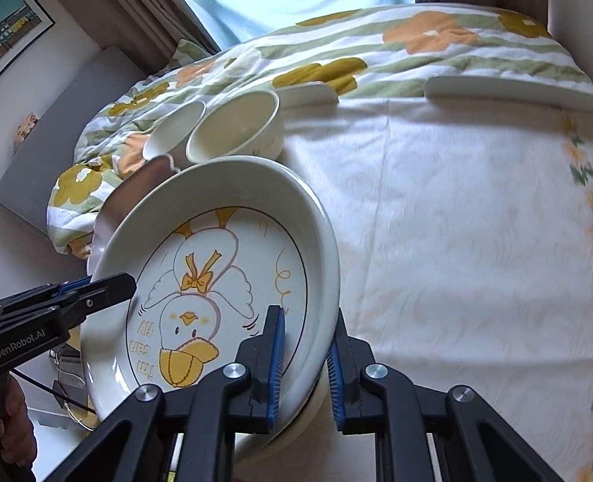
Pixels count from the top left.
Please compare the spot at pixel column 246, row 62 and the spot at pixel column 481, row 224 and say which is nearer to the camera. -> spot at pixel column 481, row 224
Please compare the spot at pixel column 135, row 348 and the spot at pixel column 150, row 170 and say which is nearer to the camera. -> spot at pixel column 135, row 348
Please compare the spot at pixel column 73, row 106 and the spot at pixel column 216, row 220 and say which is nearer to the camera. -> spot at pixel column 216, row 220
